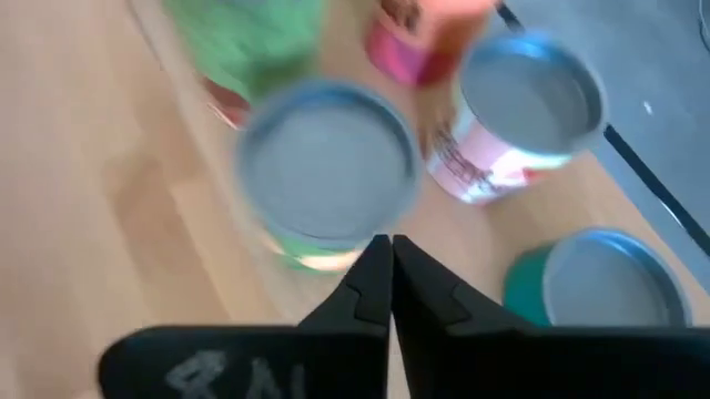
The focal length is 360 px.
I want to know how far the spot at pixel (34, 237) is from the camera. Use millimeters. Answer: approx. 287 mm
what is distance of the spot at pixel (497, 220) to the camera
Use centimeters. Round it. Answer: approx. 19 cm
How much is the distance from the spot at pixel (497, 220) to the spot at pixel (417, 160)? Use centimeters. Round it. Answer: approx. 8 cm
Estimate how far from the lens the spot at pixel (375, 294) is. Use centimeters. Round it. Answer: approx. 7 cm
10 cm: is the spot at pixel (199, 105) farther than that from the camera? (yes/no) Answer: yes
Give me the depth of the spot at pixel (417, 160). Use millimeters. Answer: approx. 131 mm
